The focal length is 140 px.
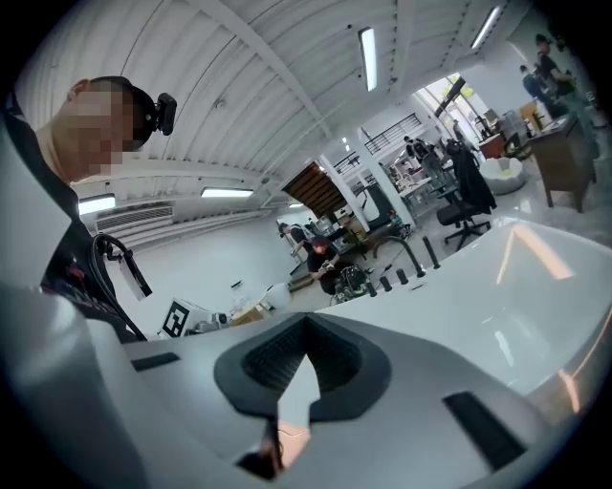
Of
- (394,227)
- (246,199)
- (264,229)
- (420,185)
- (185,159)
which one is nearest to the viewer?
(185,159)

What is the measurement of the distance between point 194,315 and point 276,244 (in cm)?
436.3

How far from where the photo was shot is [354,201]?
332.1 cm

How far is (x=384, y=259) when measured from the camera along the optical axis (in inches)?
88.72

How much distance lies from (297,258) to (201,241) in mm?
3081

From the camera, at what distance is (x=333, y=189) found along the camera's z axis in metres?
4.162

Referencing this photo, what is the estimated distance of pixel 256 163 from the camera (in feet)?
8.185

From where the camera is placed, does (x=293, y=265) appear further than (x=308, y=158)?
Yes

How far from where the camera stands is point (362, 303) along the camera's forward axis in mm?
789

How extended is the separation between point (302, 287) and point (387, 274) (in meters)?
2.091

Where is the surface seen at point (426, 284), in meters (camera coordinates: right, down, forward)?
(0.624, 0.231, 0.598)

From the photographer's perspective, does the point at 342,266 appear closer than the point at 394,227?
Yes

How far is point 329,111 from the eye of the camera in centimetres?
189.7

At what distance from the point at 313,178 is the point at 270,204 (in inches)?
57.03

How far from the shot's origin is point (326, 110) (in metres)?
1.980

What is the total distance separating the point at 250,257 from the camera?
3.498 meters

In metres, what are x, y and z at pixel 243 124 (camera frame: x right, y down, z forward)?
(-0.794, -1.505, 1.537)

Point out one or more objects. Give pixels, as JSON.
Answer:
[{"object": "high ribbed white ceiling", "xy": [287, 58]}]
